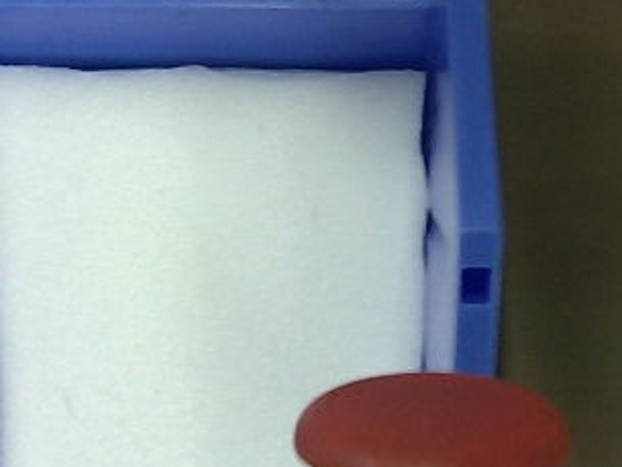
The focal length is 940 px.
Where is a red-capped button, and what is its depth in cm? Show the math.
Location: (427, 439)
Edge pixels: (296, 439), (567, 439)
Apparent size = 567 − 296 = 271 px
Physical size ≈ 4.3 cm
Distance from the camera = focal length × physical size / apparent size = 940 × 4.3 / 271 = 14.9 cm
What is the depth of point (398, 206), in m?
0.344
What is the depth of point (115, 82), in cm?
34.4
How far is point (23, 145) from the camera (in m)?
0.348
